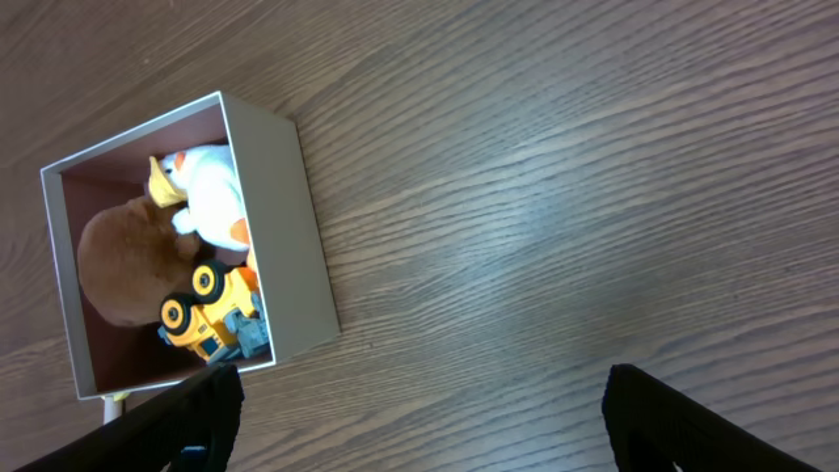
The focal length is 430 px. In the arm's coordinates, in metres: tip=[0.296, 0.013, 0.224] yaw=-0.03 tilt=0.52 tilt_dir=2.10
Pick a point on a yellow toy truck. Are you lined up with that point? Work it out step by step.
Yellow toy truck: pixel (214, 325)
Spot straight below the gripper: (507, 282)
Gap right in the image ≈ -0.221 m
Gap up in the image ≈ -0.038 m
Image right, in the arm's axes = (cos(yaw), sin(yaw)) = (cos(-0.03), sin(-0.03)) = (1.000, -0.030)
Image up, in the arm's axes = (-sin(yaw), cos(yaw)) = (0.030, 1.000)
Move = gap right × image right + gap up × image up = -0.221 × (1.000, -0.030) + (-0.038) × (0.030, 1.000) = (-0.222, -0.031) m
New position = tip + move = (0.296, 0.013) + (-0.222, -0.031) = (0.074, -0.018) m
Distance to move = √((-0.222)² + (-0.031)²) = 0.224 m
Lined up (within 0.02 m)? 0.224 ≥ 0.02, so no
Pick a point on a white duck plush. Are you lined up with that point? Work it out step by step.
White duck plush: pixel (193, 177)
Spot straight below the gripper: (507, 282)
Gap right in the image ≈ -0.238 m
Gap up in the image ≈ 0.079 m
Image right, in the arm's axes = (cos(yaw), sin(yaw)) = (cos(-0.03), sin(-0.03)) = (1.000, -0.030)
Image up, in the arm's axes = (-sin(yaw), cos(yaw)) = (0.030, 1.000)
Move = gap right × image right + gap up × image up = -0.238 × (1.000, -0.030) + 0.079 × (0.030, 1.000) = (-0.236, 0.086) m
New position = tip + move = (0.296, 0.013) + (-0.236, 0.086) = (0.060, 0.099) m
Distance to move = √((-0.236)² + 0.086²) = 0.251 m
Lined up (within 0.02 m)? 0.251 ≥ 0.02, so no
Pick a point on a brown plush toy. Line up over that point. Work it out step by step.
Brown plush toy: pixel (135, 255)
Spot straight below the gripper: (507, 282)
Gap right in the image ≈ -0.289 m
Gap up in the image ≈ 0.016 m
Image right, in the arm's axes = (cos(yaw), sin(yaw)) = (cos(-0.03), sin(-0.03)) = (1.000, -0.030)
Image up, in the arm's axes = (-sin(yaw), cos(yaw)) = (0.030, 1.000)
Move = gap right × image right + gap up × image up = -0.289 × (1.000, -0.030) + 0.016 × (0.030, 1.000) = (-0.289, 0.025) m
New position = tip + move = (0.296, 0.013) + (-0.289, 0.025) = (0.007, 0.038) m
Distance to move = √((-0.289)² + 0.025²) = 0.290 m
Lined up before moving (within 0.02 m)? 0.290 ≥ 0.02, so no
